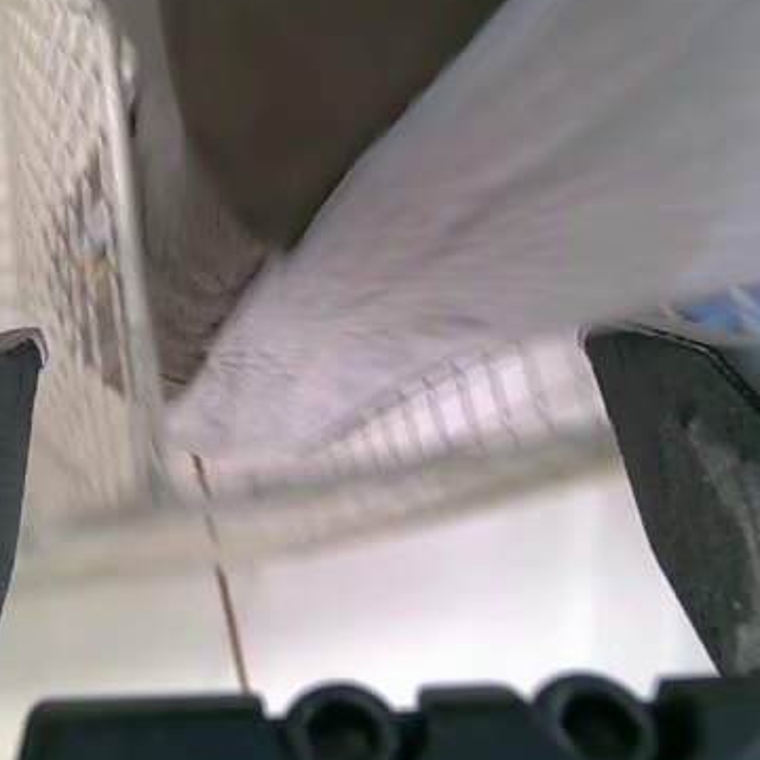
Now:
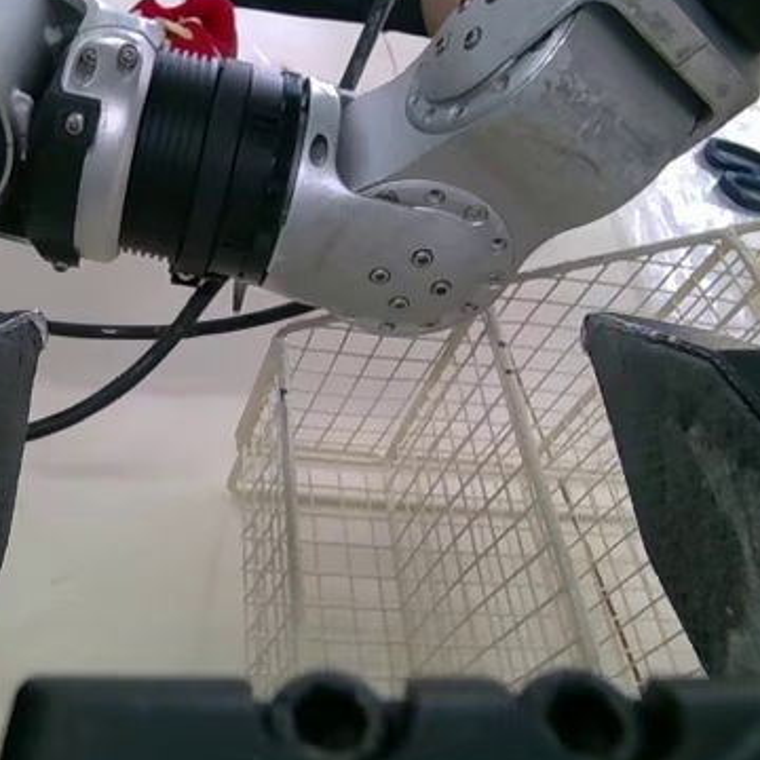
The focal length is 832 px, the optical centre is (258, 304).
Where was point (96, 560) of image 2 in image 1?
out of view
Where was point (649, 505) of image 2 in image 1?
on the gripper
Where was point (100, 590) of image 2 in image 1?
out of view
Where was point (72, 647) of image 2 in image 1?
out of view
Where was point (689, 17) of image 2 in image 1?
out of view
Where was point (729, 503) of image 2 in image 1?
on the gripper
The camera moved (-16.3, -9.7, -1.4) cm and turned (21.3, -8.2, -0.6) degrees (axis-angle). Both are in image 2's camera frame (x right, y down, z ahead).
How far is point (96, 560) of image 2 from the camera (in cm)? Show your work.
In image 1: out of view, so can't triangulate
Depth ≈ 33.8 cm
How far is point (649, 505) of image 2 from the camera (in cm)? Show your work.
In image 1: it moves with the camera, so can't triangulate
Depth ≈ 8.8 cm
